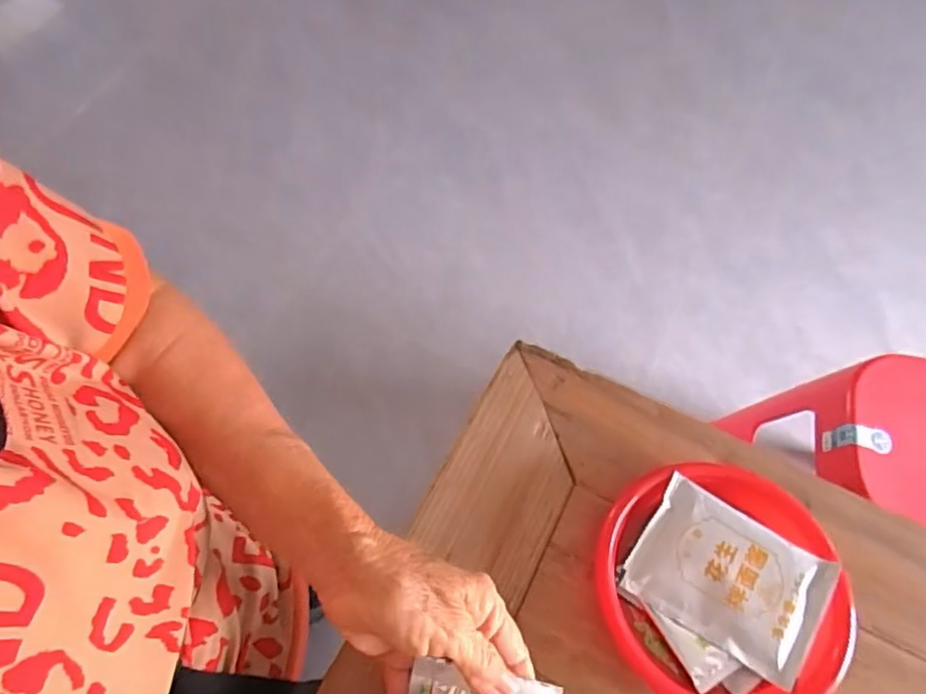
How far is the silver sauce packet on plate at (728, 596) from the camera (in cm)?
36.3
